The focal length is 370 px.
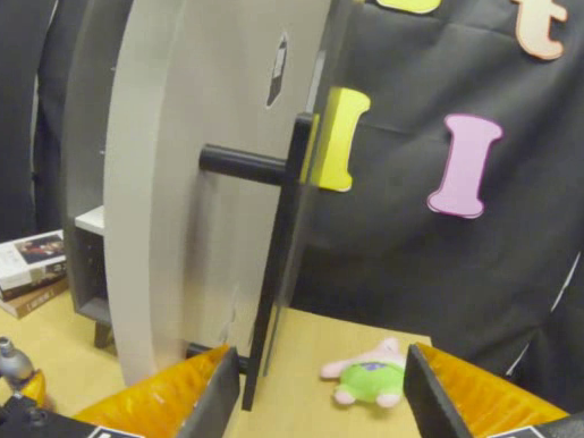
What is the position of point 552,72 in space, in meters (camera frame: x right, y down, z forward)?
(0.683, -0.442, 0.705)

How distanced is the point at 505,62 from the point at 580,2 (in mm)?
403

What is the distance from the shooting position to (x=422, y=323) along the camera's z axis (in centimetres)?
94.6

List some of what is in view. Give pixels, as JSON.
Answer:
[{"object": "cabinet door", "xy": [204, 135]}]

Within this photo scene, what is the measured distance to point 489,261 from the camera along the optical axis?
2.829 feet

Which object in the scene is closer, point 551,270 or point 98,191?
point 98,191

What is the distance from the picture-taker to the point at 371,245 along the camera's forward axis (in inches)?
36.42

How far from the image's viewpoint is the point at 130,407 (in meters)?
0.089

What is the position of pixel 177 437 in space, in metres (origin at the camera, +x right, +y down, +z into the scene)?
(-0.032, 0.067, 0.079)

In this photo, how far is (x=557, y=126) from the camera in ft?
2.421

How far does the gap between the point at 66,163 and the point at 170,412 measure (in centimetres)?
42.3

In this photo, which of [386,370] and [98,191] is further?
[386,370]

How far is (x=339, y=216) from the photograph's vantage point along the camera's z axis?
3.034 ft

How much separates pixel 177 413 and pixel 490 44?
101.5 cm

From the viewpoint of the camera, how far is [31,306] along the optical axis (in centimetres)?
63.3

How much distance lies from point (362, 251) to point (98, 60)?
77.6cm

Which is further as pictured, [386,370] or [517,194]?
[517,194]

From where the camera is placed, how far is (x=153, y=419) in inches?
3.41
